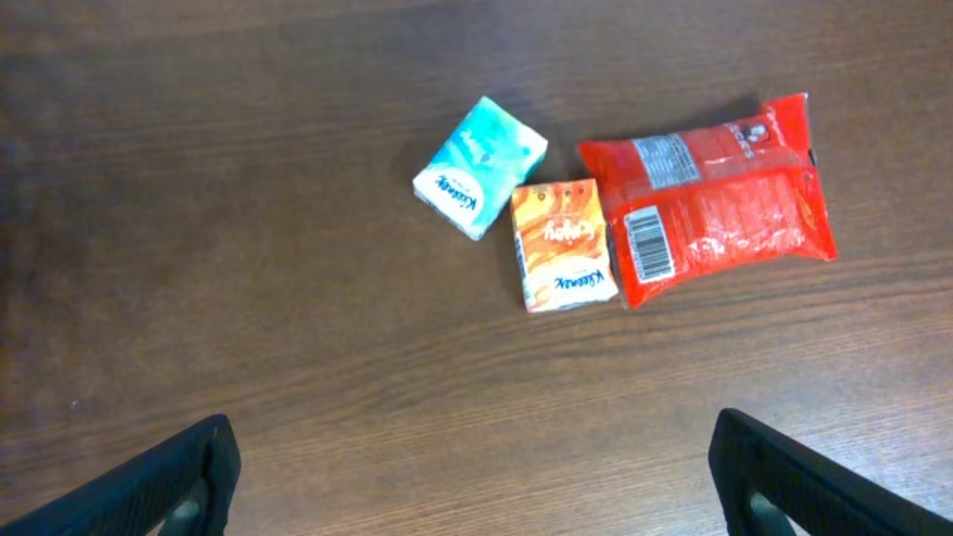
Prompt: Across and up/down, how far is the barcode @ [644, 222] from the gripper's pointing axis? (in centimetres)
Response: Right: 10.1 cm, down: 3.1 cm

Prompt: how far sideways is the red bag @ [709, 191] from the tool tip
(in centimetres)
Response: Right: 14.2 cm

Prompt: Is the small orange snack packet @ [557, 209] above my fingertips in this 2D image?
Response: Yes

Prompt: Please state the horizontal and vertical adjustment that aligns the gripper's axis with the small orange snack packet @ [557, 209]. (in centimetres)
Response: Right: 4.9 cm, down: 2.4 cm

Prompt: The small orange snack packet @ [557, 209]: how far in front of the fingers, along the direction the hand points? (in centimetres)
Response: Approx. 20.9 cm

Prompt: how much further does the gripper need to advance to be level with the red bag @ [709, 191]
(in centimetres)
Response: Approx. 21.6 cm

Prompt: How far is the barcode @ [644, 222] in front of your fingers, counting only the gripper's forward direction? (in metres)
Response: Approx. 0.204 m

